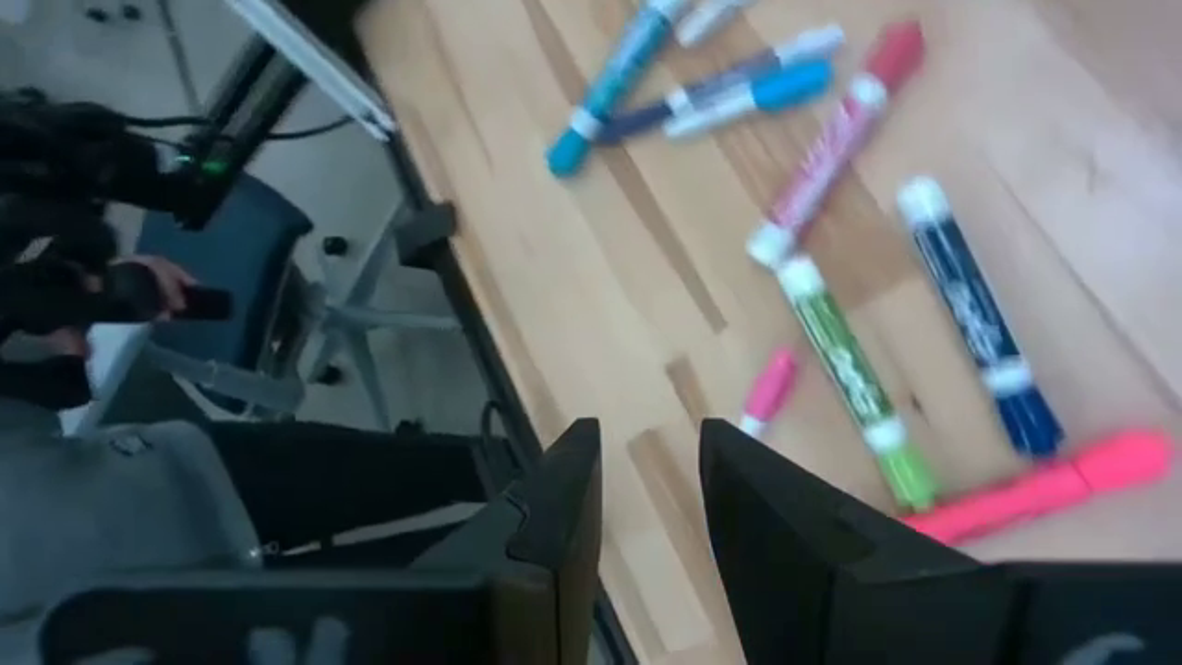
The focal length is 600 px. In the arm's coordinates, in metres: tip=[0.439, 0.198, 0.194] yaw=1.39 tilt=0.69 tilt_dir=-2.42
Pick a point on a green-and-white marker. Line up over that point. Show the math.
Green-and-white marker: pixel (850, 381)
Spot straight below the gripper: (846, 394)
Offset right in the picture ≈ 0.002 m
Offset up in the picture ≈ 0.005 m
Picture right, in the arm's axes = (cos(yaw), sin(yaw)) = (cos(1.39), sin(1.39)) = (0.180, 0.984)
Picture up, in the arm's axes = (-sin(yaw), cos(yaw)) = (-0.984, 0.180)
Move = offset right × picture right + offset up × picture up = 0.002 × (0.180, 0.984) + 0.005 × (-0.984, 0.180) = (-0.005, 0.003) m
Goal = tip + move = (0.439, 0.198) + (-0.005, 0.003) = (0.434, 0.201) m
Distance to move = √((-0.005)² + 0.003²) = 0.006 m
Lined up already (within 0.02 m)? 0.006 < 0.02, so yes
